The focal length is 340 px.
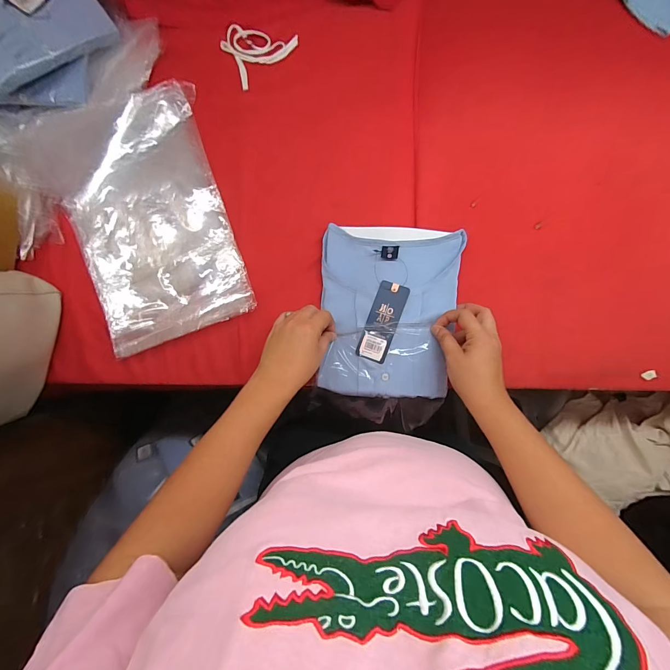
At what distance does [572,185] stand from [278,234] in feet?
1.534

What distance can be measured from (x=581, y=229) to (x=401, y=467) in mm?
474

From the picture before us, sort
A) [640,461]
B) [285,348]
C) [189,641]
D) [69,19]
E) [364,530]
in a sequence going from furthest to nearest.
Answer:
[640,461], [69,19], [285,348], [364,530], [189,641]

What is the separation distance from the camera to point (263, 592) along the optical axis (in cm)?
19.6

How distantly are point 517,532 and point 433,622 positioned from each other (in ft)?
0.282

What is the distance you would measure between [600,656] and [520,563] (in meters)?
0.047

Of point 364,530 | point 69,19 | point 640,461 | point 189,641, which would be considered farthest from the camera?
point 640,461

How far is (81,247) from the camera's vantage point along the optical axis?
0.565m

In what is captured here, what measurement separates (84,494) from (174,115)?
0.876 metres

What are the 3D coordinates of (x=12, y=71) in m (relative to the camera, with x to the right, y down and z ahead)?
(-0.456, -0.372, 0.474)

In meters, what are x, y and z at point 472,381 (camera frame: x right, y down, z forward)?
(0.179, 0.060, 0.437)

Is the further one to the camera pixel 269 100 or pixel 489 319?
pixel 269 100

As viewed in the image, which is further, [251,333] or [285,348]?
[251,333]

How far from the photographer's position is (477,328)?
0.449 m

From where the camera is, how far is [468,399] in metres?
0.441

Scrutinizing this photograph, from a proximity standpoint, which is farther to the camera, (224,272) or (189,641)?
(224,272)

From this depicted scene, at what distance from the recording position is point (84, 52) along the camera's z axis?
0.524 metres

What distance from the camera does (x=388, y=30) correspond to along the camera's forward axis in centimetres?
54.5

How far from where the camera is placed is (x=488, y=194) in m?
0.538

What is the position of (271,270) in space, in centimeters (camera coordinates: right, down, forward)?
(-10.4, -10.7, 55.2)

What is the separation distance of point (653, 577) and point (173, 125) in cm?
83.0

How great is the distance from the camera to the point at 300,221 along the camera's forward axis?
1.839 ft

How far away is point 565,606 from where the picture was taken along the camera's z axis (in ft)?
0.605
